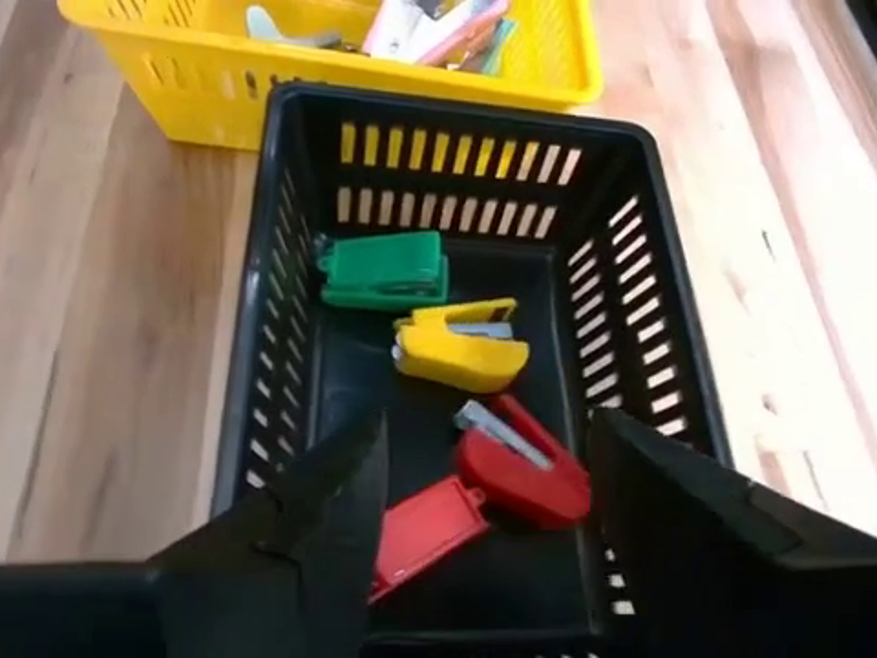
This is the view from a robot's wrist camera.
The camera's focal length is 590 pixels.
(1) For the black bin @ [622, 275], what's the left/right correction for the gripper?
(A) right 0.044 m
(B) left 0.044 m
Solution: (A)
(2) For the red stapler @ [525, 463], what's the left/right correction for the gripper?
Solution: right 0.013 m
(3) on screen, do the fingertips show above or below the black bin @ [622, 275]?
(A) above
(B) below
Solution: (B)
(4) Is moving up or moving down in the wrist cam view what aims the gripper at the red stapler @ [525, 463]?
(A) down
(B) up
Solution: (A)
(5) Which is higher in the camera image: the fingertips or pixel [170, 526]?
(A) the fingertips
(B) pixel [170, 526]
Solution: (A)
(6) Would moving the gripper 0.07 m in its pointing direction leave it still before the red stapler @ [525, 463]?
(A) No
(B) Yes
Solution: (A)
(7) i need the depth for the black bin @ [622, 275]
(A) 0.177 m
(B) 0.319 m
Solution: (A)
